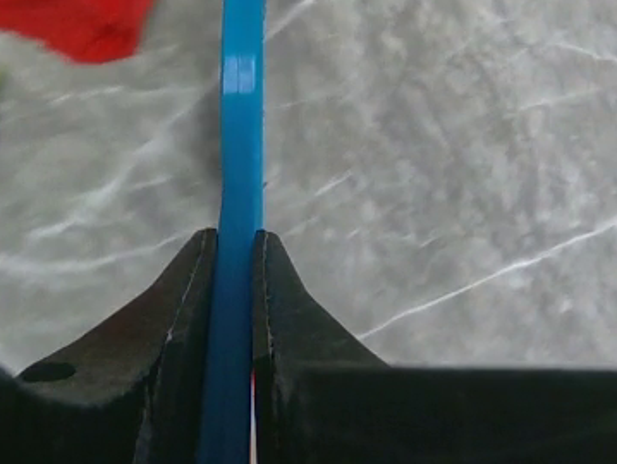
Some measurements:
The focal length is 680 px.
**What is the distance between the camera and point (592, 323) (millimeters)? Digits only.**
369

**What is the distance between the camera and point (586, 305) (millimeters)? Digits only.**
362

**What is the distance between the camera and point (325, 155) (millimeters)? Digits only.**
262

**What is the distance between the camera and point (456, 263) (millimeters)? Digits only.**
312

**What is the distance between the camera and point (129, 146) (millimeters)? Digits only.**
227

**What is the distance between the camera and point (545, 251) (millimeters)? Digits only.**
334

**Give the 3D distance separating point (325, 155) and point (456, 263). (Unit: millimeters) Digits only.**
89

